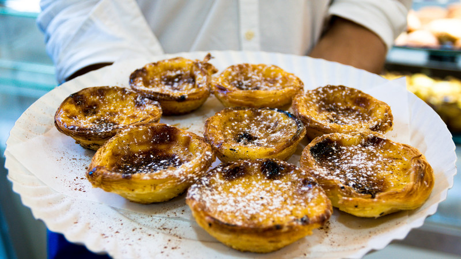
Q: The spot at pixel column 313, row 67 is how far from the camera? Tell me briefly.
A: Approximately 463mm.
Q: Please estimate how far the custard tart at pixel column 258, row 204 lies from the spot at pixel column 77, row 176. Tell me briefly.
A: Looks like 118mm.
Q: Along the viewing direction, how far away is the custard tart at pixel column 258, row 204? Tell me briefly.
A: 315mm or so.
Q: Depth to the spot at pixel column 252, row 123, please. Tell me briefly.
A: About 390mm from the camera.
Q: How far away from the viewer does the spot at pixel column 77, row 176 sit? Tell me briefly.
A: Roughly 354mm.
Q: Please tell me the depth of the spot at pixel column 82, row 214 as seen from the camera. Tell me briefly.
A: Roughly 323mm from the viewpoint.
